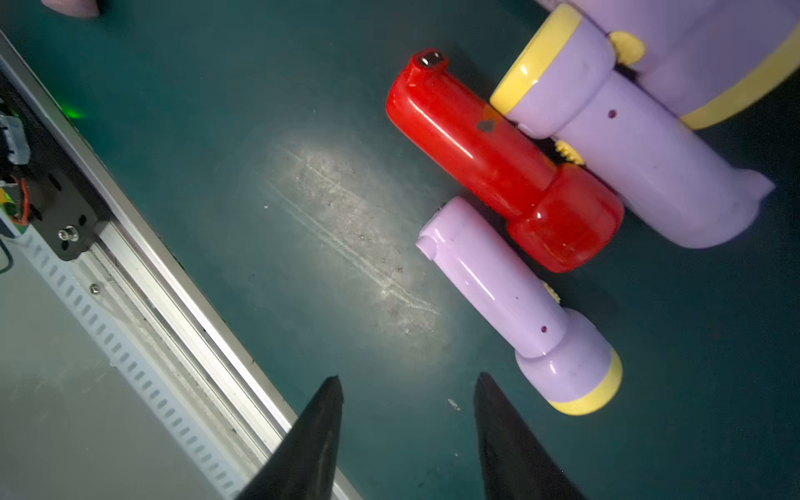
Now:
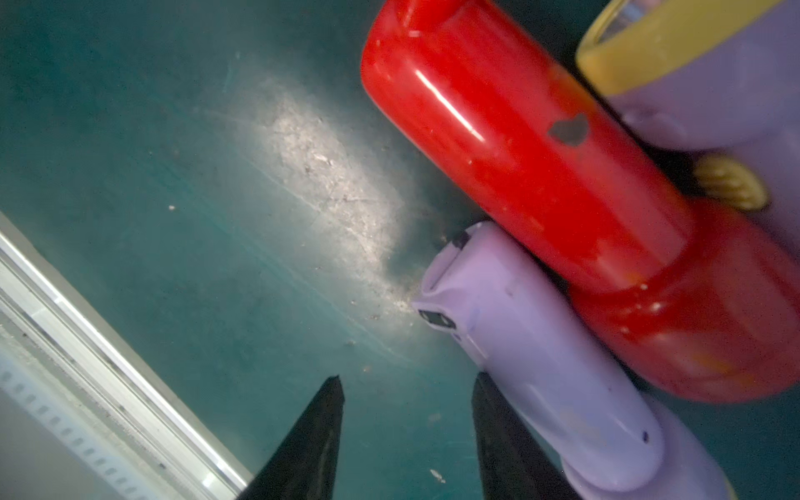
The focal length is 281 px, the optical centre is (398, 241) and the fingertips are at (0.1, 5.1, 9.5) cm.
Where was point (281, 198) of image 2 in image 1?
[336, 193]
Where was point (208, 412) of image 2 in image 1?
[275, 370]
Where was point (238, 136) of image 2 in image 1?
[309, 156]
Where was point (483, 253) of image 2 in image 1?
[448, 210]
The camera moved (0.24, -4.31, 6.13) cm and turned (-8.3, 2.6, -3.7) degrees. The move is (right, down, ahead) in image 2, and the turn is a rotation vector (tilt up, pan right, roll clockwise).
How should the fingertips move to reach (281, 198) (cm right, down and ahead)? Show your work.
Same point in image 1: (336, 193)
Lens distortion: small
Without the rotation = (336, 193) rotated by (8.3, -2.6, 3.7) degrees = (325, 144)
Parallax in y = 144 - 198 = -54 px
Pixels from centre = 144 - 241 = -97 px
Depth = (focal length × move down - pixels from centre × move ahead) / parallax = (281 × (-4.31) - (-97) × 6.13) / (-54) = (-1211.11 - (-594.61)) / (-54) = -616.5 / (-54) = 11.4 cm
Right of the camera ≈ -4.7 cm
Down from the camera ≈ -1.6 cm
Offset = (right, down, depth) - fingertips = (-4.7, -1.6, 11.4) - (0.1, 5.1, 9.5) = (-4.8, -6.7, 1.9) cm
Between the fingers? no
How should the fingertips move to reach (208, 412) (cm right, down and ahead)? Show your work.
Same point in image 1: (275, 370)
Lens distortion: small
Without the rotation = (275, 370) rotated by (8.3, -2.6, 3.7) degrees = (260, 317)
Parallax in y = 317 - 412 = -95 px
Pixels from centre = 317 - 241 = 76 px
Depth = (focal length × move down - pixels from centre × move ahead) / parallax = (281 × (-4.31) - 76 × 6.13) / (-95) = (-1211.11 - 465.88) / (-95) = -1676.99 / (-95) = 17.7 cm
Right of the camera ≈ -12.0 cm
Down from the camera ≈ 10.1 cm
Offset = (right, down, depth) - fingertips = (-12.0, 10.1, 17.7) - (0.1, 5.1, 9.5) = (-12.1, 5.0, 8.2) cm
Between the fingers? no
